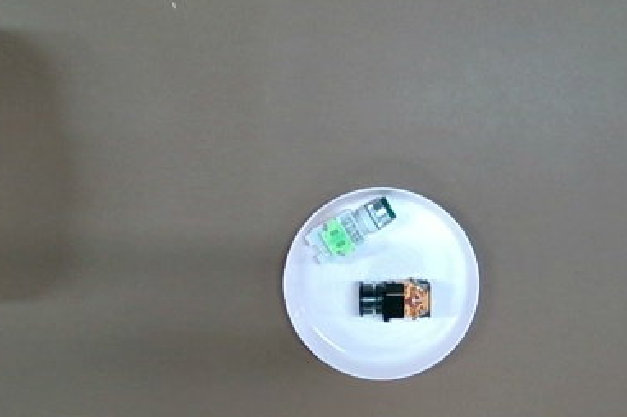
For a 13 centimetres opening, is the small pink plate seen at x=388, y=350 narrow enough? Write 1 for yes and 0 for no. 0
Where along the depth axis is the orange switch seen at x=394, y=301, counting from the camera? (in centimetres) 60.3 centimetres from the camera.
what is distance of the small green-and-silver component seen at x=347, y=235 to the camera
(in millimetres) It's 579 millimetres away.
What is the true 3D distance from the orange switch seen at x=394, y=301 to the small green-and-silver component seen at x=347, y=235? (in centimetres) I get 7.9 centimetres.
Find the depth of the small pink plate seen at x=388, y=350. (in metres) Roughly 0.625 metres from the viewpoint.
